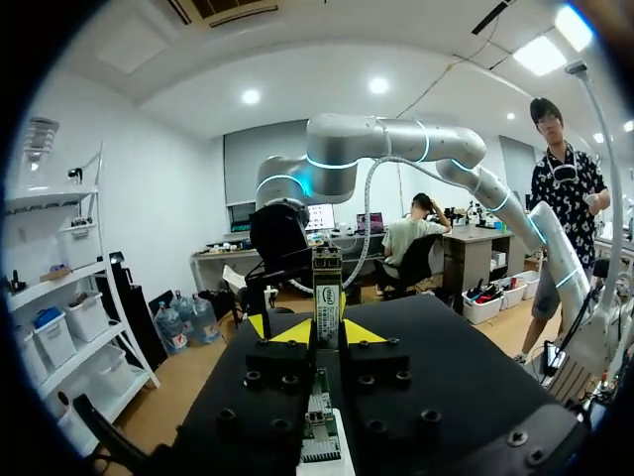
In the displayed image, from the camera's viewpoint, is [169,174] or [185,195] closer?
[169,174]

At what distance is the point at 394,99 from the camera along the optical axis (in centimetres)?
221.9

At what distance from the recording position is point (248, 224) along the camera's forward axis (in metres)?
3.270

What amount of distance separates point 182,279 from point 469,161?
9.513ft

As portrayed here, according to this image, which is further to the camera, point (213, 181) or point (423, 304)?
point (213, 181)

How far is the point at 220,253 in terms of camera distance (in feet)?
7.966

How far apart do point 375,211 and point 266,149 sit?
6.391 ft

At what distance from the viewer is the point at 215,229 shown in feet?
10.044

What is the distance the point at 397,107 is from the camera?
2.448 metres

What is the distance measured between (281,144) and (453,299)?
3.055 m

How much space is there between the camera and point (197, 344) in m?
1.561

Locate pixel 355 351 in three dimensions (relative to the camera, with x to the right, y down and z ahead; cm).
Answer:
(1.2, 4.6, 7.9)

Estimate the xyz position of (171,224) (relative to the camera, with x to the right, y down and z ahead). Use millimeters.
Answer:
(-1911, -220, 2047)

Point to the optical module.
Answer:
(327,289)

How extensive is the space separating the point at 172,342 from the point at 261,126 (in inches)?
126.92

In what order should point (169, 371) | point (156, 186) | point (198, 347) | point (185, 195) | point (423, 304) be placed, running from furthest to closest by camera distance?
point (185, 195), point (156, 186), point (198, 347), point (169, 371), point (423, 304)

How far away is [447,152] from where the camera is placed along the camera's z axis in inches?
15.38

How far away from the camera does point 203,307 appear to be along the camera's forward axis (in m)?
1.622
